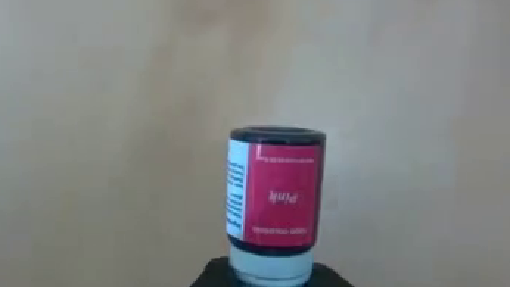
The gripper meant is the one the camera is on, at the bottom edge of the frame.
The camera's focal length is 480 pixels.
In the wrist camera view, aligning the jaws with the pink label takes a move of 0.0 in right and 1.2 in up.
